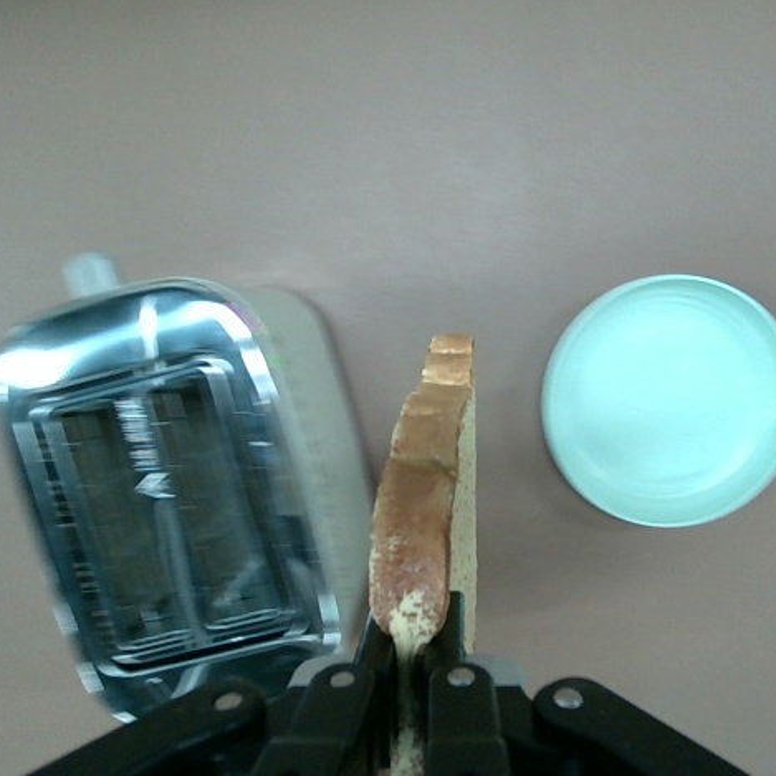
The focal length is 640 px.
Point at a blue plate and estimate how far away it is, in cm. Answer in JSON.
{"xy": [674, 378], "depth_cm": 51.3}
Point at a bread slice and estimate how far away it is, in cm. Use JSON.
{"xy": [424, 526], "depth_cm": 13.6}
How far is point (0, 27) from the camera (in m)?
0.493
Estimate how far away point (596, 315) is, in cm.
50.0
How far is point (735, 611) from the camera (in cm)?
54.2
